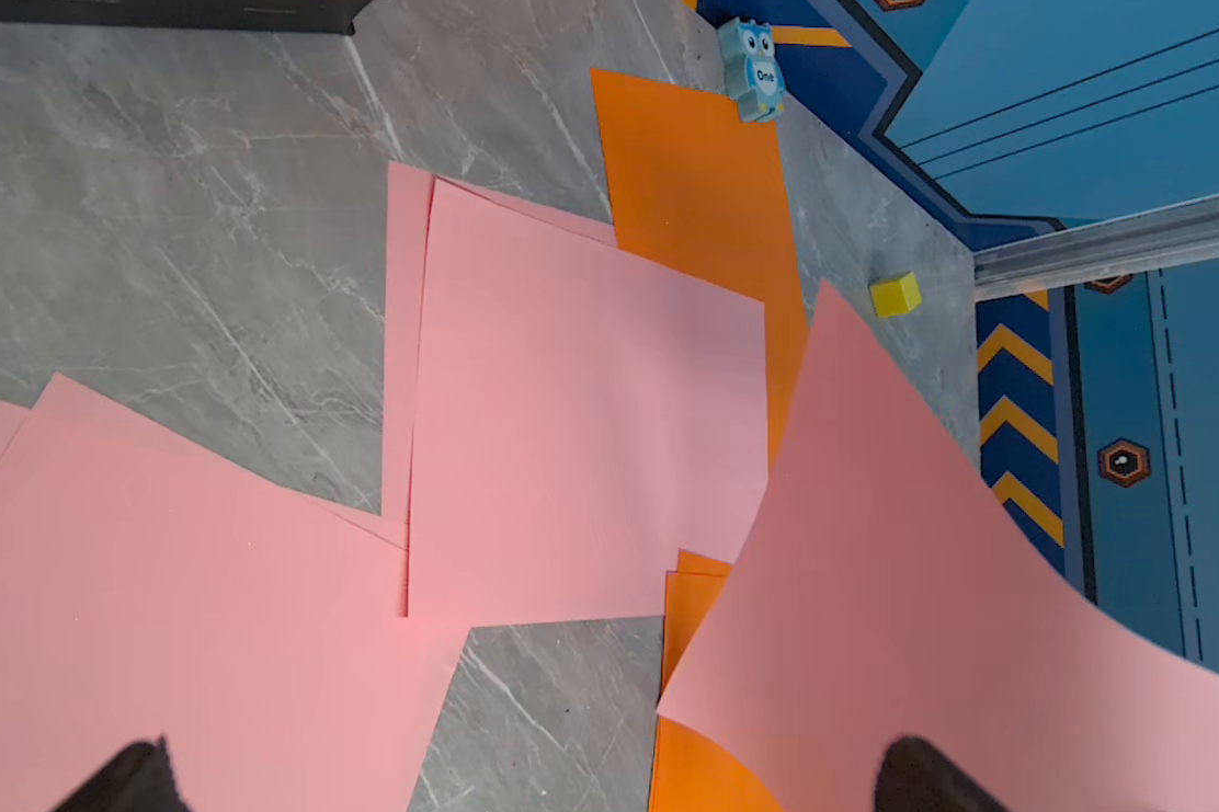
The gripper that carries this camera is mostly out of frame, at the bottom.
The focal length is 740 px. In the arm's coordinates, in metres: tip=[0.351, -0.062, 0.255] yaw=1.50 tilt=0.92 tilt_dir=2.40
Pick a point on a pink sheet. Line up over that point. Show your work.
Pink sheet: pixel (141, 591)
Spot straight below the gripper: (133, 614)
Error right in the image ≈ 0.002 m
Error up in the image ≈ 0.008 m
Image right, in the arm's axes = (cos(yaw), sin(yaw)) = (cos(1.50), sin(1.50)) = (0.071, 0.997)
Image up, in the arm's axes = (-sin(yaw), cos(yaw)) = (-0.997, 0.071)
Move = error right * image right + error up * image up = 0.002 * (0.071, 0.997) + 0.008 * (-0.997, 0.071) = (-0.008, 0.003) m
Target = tip + move = (0.351, -0.062) + (-0.008, 0.003) = (0.343, -0.059) m
Length of the move = sqrt((-0.008)^2 + 0.003^2) = 0.009 m
Lined up already (within 0.02 m)? 0.009 < 0.02, so yes
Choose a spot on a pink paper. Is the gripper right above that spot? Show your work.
Pink paper: pixel (588, 363)
Spot straight below the gripper: (133, 614)
Error right in the image ≈ 0.232 m
Error up in the image ≈ 0.120 m
Image right, in the arm's axes = (cos(yaw), sin(yaw)) = (cos(1.50), sin(1.50)) = (0.071, 0.997)
Image up, in the arm's axes = (-sin(yaw), cos(yaw)) = (-0.997, 0.071)
Move = error right * image right + error up * image up = 0.232 * (0.071, 0.997) + 0.120 * (-0.997, 0.071) = (-0.103, 0.240) m
Target = tip + move = (0.351, -0.062) + (-0.103, 0.240) = (0.248, 0.178) m
Length of the move = sqrt((-0.103)^2 + 0.240^2) = 0.261 m
Lined up (within 0.02 m)? 0.261 >= 0.02, so no
